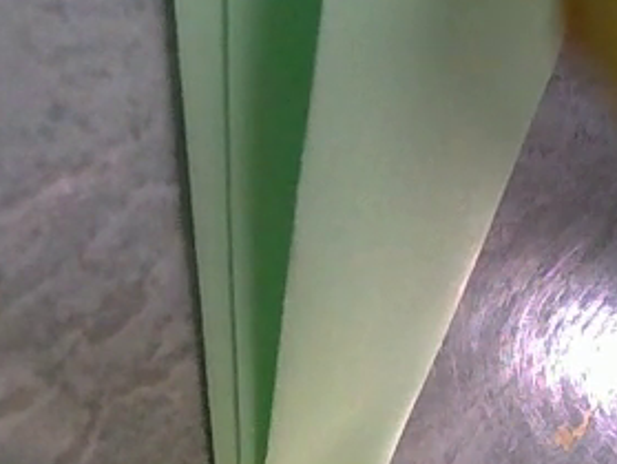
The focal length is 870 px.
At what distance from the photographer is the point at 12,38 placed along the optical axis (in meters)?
0.05

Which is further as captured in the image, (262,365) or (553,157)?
(553,157)

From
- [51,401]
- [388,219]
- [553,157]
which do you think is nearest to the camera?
[51,401]

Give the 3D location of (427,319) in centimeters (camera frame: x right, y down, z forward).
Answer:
(1.3, 1.0, 9.5)

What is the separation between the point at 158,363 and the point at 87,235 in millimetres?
13

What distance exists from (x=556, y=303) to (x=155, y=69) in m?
0.07

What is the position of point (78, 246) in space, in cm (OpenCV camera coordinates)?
(-1.6, 0.1, 6.2)

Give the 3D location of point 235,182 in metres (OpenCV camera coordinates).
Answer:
(-0.006, -0.004, 0.070)

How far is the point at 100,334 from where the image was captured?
0.07 meters

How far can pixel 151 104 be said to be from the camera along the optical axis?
0.207 ft

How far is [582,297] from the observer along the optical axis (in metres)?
0.12

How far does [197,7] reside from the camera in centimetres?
6.3

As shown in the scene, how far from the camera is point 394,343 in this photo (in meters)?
0.09

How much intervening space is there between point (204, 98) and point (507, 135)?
0.04 meters

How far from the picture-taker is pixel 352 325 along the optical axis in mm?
86

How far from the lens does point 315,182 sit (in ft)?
0.25

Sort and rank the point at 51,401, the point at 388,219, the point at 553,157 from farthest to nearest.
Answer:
the point at 553,157 > the point at 388,219 > the point at 51,401

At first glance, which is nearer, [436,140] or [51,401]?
[51,401]

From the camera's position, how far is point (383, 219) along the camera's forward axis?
3.33 inches

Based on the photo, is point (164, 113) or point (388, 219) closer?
point (164, 113)

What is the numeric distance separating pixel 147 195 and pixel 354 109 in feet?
0.07
